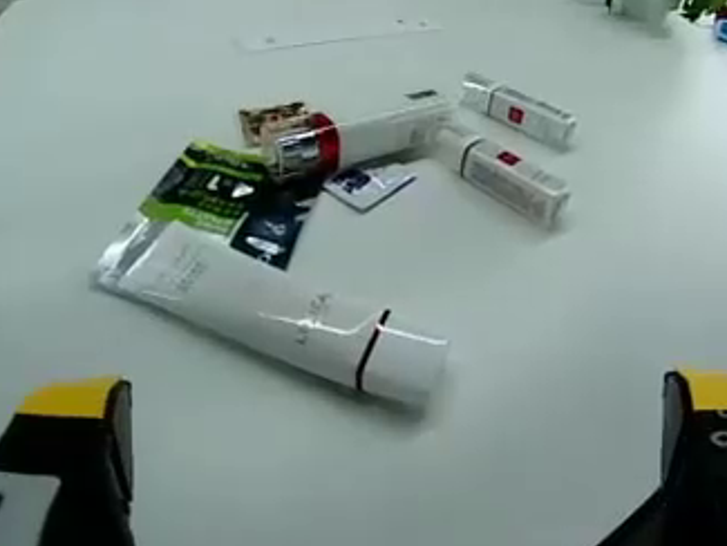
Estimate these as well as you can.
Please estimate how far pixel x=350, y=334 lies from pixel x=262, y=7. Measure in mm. ~622 mm.
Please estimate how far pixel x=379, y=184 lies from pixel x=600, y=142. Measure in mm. ~245 mm.
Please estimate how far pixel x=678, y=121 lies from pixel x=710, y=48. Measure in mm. ~576 mm.
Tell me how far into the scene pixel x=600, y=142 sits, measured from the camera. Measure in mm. ~421 mm.
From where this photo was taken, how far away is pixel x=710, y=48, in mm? ~763 mm.
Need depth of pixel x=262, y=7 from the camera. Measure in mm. ~642 mm.
